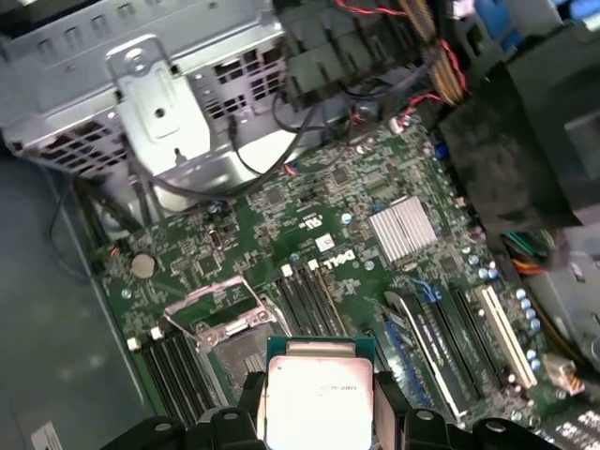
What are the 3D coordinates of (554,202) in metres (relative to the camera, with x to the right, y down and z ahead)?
(0.145, -0.016, 0.208)

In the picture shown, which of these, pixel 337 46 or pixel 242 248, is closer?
pixel 337 46

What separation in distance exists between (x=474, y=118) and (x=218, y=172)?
207mm

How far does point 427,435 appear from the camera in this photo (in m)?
0.098

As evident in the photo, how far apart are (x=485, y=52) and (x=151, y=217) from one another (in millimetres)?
289

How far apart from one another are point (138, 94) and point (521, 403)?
1.229 feet

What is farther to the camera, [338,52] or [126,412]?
[126,412]

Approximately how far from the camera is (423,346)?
9.50 inches

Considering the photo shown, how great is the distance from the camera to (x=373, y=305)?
1.022 feet

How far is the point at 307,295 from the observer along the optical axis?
1.008 feet

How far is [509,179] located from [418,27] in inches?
4.41

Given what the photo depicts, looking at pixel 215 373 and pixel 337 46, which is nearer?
pixel 337 46

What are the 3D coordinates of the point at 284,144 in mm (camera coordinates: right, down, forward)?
(-13, -76, 332)

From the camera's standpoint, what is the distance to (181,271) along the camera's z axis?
31.2 cm

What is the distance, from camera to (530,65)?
195 mm

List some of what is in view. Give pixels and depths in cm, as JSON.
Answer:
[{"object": "silver heatsink", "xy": [403, 229], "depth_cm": 30.6}]

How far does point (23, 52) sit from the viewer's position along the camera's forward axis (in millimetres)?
238

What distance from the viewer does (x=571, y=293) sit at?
0.271 meters
